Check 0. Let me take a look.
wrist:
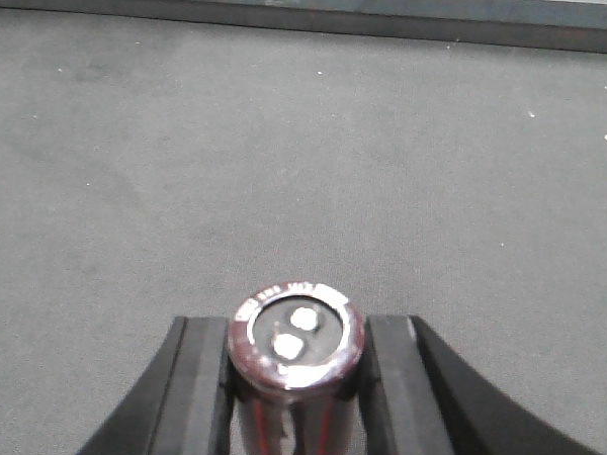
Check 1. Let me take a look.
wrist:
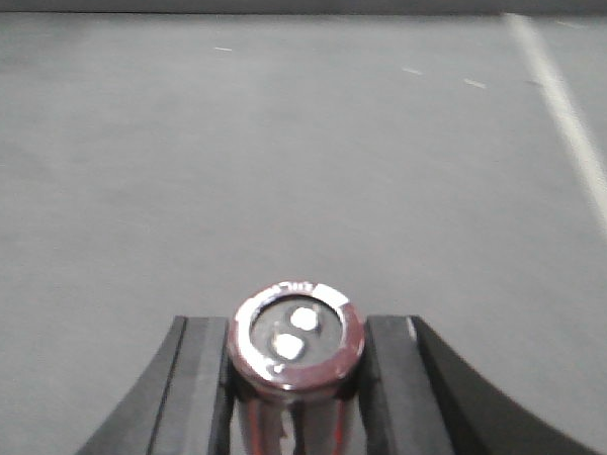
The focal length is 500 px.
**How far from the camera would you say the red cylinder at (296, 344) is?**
I'd say 0.101 m.

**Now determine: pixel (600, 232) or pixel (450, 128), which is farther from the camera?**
Pixel (450, 128) is deeper.

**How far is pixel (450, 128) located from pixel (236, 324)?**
0.656 m

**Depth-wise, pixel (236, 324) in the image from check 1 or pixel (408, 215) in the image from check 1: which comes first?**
Pixel (236, 324) in the image from check 1 sits closer.

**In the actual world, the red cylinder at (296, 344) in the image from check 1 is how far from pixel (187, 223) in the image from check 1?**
Roughly 0.501 m in a straight line.

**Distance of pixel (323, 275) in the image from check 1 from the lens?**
Roughly 0.533 m.

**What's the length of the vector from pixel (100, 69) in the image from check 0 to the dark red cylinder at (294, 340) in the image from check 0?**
roughly 0.793 m

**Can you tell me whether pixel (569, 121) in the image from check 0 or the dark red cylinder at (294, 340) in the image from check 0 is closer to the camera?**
The dark red cylinder at (294, 340) in the image from check 0 is closest.

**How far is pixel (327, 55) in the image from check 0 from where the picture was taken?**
About 0.801 m from the camera.

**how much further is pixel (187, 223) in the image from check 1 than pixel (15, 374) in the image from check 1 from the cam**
About 0.130 m.

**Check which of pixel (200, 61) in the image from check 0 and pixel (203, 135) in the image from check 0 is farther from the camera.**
It would be pixel (200, 61) in the image from check 0.

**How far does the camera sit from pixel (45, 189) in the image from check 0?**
0.606 m, roughly.

